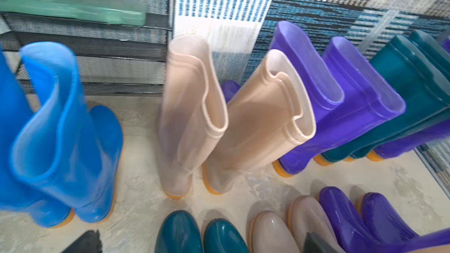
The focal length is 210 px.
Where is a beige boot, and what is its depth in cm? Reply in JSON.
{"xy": [186, 97], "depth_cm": 29.6}
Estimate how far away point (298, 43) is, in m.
0.326
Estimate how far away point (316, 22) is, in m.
0.525
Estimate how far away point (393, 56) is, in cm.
39.5
